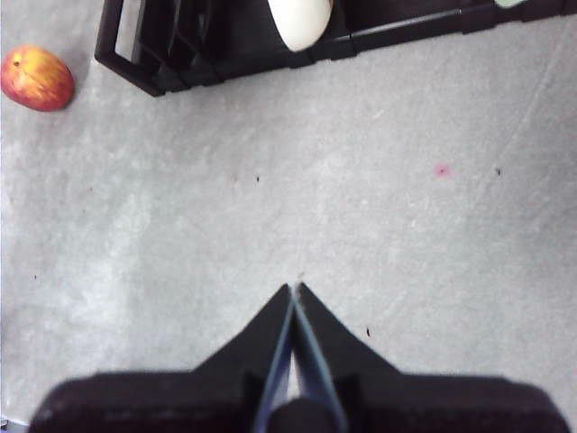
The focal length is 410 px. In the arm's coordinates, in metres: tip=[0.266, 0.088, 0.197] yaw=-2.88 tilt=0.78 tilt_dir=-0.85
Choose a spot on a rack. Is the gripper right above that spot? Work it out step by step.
Rack: at (224, 44)
Where the gripper would land: (398, 324)
Offset right in the image ≈ -0.153 m
Offset up in the image ≈ 0.277 m
Image right, in the arm's axes = (cos(yaw), sin(yaw)) = (cos(-2.88), sin(-2.88)) = (-0.966, -0.259)
Image up, in the arm's axes = (-sin(yaw), cos(yaw)) = (0.259, -0.966)
Move = offset right · image right + offset up · image up = -0.153 · (-0.966, -0.259) + 0.277 · (0.259, -0.966) = (0.220, -0.228) m
Target = tip + move = (0.266, 0.088) + (0.220, -0.228) = (0.486, -0.140) m
Distance to move = √(0.220² + (-0.228)²) = 0.317 m
Lined up (within 0.02 m)? 0.317 ≥ 0.02, so no
